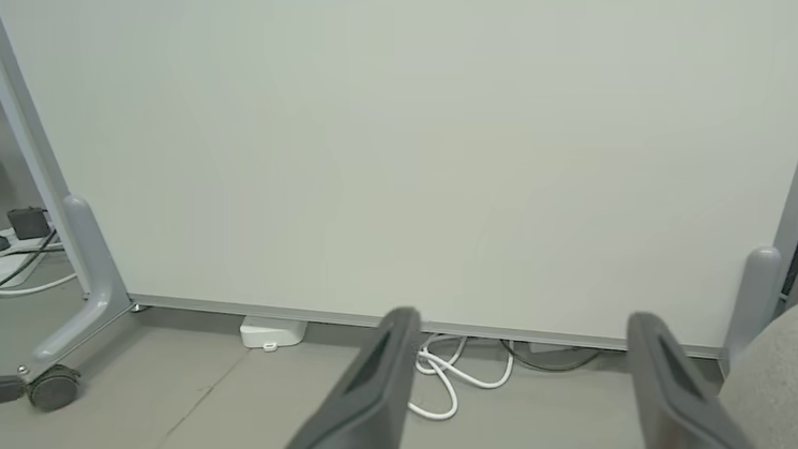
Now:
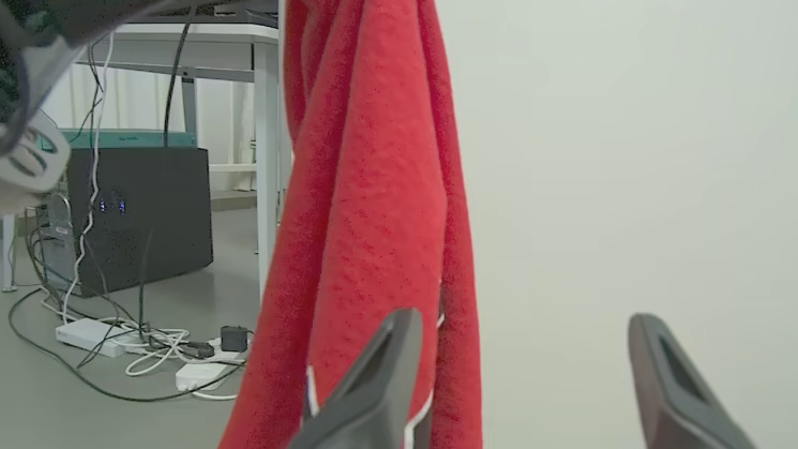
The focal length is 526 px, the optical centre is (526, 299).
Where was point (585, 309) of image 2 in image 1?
[406, 80]
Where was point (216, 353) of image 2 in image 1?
[13, 243]
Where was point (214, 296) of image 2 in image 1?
[9, 184]
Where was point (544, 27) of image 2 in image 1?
out of view
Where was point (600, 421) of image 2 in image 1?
[453, 215]
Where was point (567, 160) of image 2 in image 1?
out of view
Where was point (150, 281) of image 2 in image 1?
out of view
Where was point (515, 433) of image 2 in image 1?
[366, 248]
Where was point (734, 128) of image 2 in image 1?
out of view
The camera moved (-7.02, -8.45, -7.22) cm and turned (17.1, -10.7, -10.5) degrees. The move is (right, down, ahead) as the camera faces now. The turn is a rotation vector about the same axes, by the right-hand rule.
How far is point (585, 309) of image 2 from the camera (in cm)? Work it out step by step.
Match in image 1: (406, 80)
Lens distortion: small
With the camera's turn undone = (406, 80) rotated by (-17.1, 10.7, 10.5) degrees = (536, 243)
Parallax in y = 243 - 309 = -66 px
Pixels from centre = 243 - 299 = -56 px
Depth = (focal length × move down - pixels from centre × move ahead) / parallax = (526 × (-8.45) - (-56) × (-7.22)) / (-66) = (-4444.7 - 404.32) / (-66) = -4849.02 / (-66) = 73.5 cm
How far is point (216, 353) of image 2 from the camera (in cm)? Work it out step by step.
Match in image 1: (13, 243)
Lens distortion: too large to triangulate
Depth ≈ 134.9 cm
